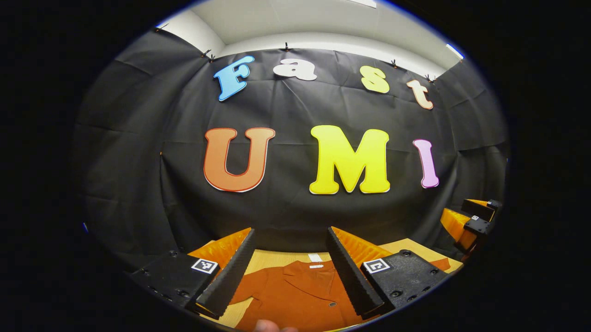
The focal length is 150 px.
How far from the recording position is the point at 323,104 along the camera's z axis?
1.909 ft

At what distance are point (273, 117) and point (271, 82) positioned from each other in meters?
0.231

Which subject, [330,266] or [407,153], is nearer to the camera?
[330,266]

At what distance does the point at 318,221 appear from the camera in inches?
21.66

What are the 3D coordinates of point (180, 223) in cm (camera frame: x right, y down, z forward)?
(-57.9, 31.7, 53.4)

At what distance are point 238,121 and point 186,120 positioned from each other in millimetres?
295

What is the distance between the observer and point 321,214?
21.59 inches

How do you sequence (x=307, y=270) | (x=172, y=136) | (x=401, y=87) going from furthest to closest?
(x=401, y=87), (x=172, y=136), (x=307, y=270)

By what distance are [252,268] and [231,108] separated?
30.83 inches

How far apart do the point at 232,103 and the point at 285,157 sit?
0.381 m

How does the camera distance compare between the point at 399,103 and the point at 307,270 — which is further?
the point at 399,103

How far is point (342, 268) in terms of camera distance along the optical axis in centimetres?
8.1

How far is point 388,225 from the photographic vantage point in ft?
1.800

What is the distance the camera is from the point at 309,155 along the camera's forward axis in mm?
563

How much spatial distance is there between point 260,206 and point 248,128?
364mm

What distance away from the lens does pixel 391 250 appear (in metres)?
0.504

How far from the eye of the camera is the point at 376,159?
21.72 inches

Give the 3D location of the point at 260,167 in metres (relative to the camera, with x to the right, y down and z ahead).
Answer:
(-0.131, -0.009, 0.558)

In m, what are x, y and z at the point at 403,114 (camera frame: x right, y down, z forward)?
(0.583, -0.331, 0.577)

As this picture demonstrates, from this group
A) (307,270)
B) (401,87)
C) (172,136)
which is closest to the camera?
(307,270)

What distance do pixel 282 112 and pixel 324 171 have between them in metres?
0.328

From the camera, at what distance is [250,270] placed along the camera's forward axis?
0.423m
